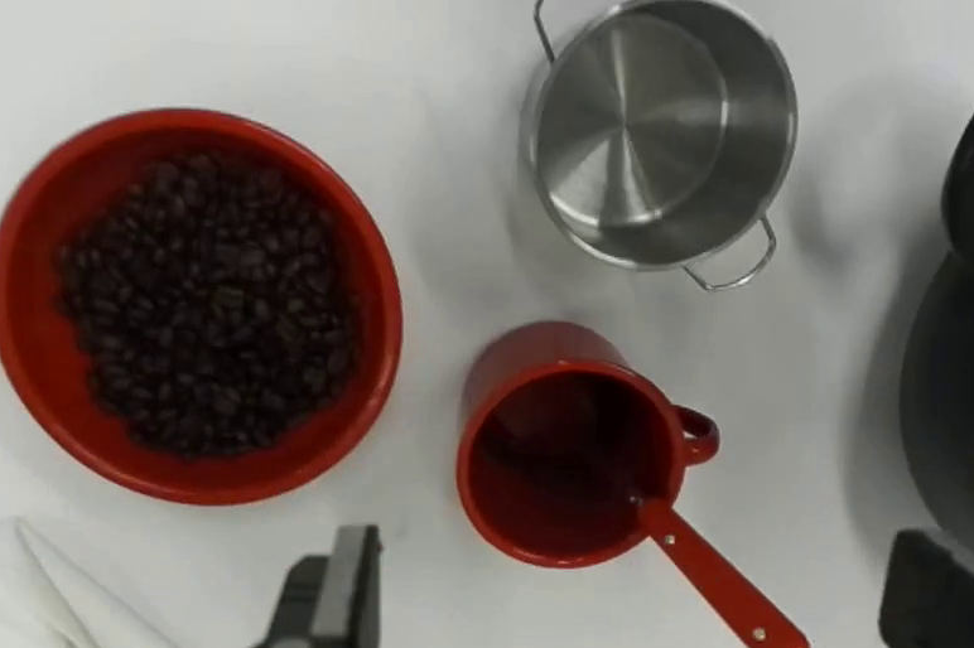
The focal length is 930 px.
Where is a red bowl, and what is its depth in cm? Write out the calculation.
Location: (80, 178)
Endpoints: (194, 110), (194, 503)
Span in the image = 503 − 110 = 393 px
True span ≈ 15.8 cm
Depth = focal length × true span / span in the image = 930 × 15.8 / 393 = 37.4 cm
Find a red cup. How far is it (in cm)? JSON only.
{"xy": [557, 395], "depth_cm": 42.7}
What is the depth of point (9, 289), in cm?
36.0
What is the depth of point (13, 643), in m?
0.463
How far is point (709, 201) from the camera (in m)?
0.378
